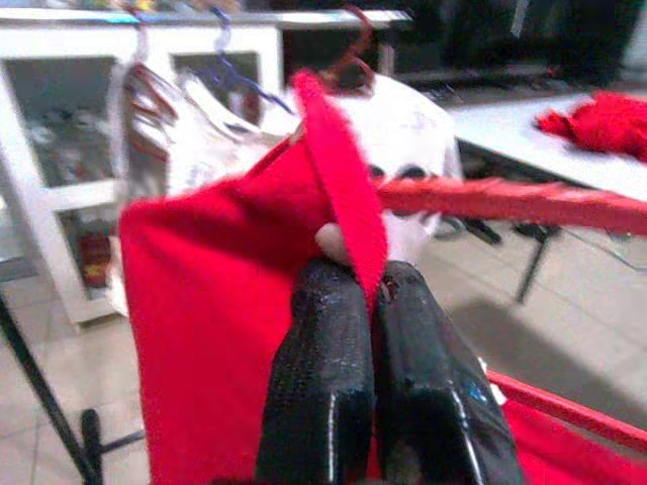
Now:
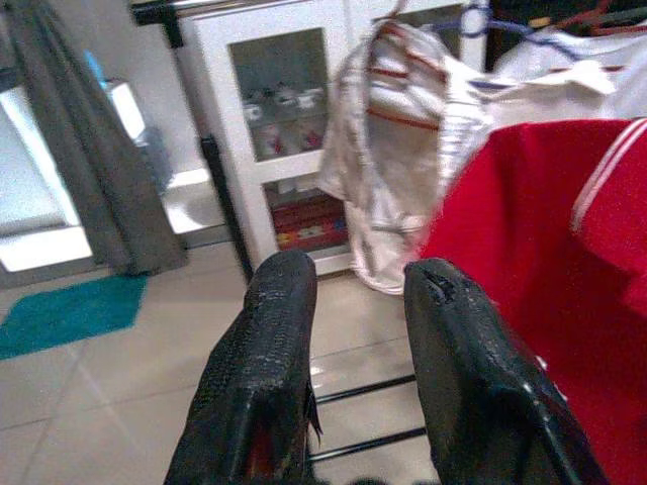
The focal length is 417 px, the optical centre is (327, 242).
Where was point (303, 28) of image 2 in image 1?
[93, 54]
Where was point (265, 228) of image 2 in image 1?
[64, 260]
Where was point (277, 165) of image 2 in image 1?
[72, 192]
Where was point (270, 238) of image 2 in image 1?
[71, 271]
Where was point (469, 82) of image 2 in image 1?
[226, 123]
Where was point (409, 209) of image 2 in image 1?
hidden
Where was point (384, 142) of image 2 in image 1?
[147, 175]
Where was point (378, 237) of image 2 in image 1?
hidden
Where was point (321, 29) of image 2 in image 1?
[113, 58]
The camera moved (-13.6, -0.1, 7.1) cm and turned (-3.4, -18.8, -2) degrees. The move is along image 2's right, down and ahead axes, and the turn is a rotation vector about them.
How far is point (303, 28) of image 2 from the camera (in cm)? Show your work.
In image 1: (93, 54)
Lens distortion: small
Without the rotation = (93, 54) rotated by (3.4, 18.8, 2) degrees = (252, 42)
Disparity in x = 252 - 303 = -51 px
Pixels from centre = 252 - 327 = -75 px
Depth = (focal length × move right - pixels from centre × move ahead) / disparity = (417 × (-13.6) - (-75) × 7.1) / (-51) = (-5671.2 - (-532.5)) / (-51) = -5138.7 / (-51) = 100.8 cm
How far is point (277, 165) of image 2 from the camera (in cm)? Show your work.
In image 1: (72, 192)
Lens distortion: small
Without the rotation = (72, 192) rotated by (3.4, 18.8, 2) degrees = (234, 169)
Disparity in x = 234 - 277 = -43 px
Pixels from centre = 234 - 327 = -93 px
Depth = (focal length × move right - pixels from centre × move ahead) / disparity = (417 × (-13.6) - (-93) × 7.1) / (-43) = (-5671.2 - (-660.3)) / (-43) = -5010.9 / (-43) = 116.5 cm
